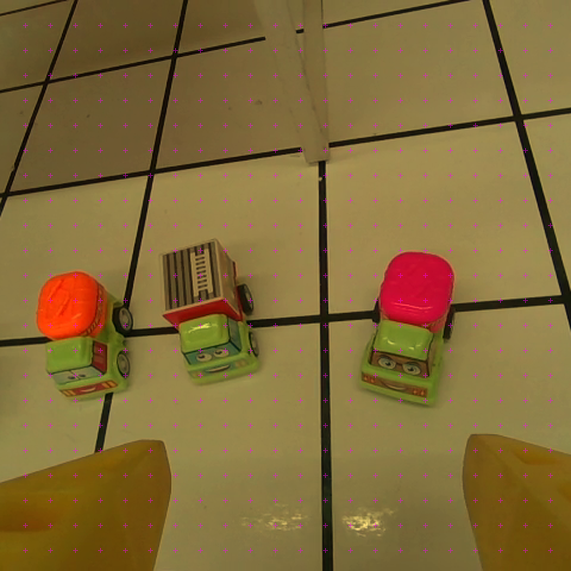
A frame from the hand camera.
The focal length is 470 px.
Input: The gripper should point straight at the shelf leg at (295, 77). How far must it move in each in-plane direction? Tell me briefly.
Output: Shift 0.2 in to the left and 2.5 in up.
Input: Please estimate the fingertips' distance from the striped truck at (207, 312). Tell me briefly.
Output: Around 4.1 in to the striped truck at (207, 312).
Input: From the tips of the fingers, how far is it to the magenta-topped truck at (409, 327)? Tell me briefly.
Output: 3.3 in in a straight line.
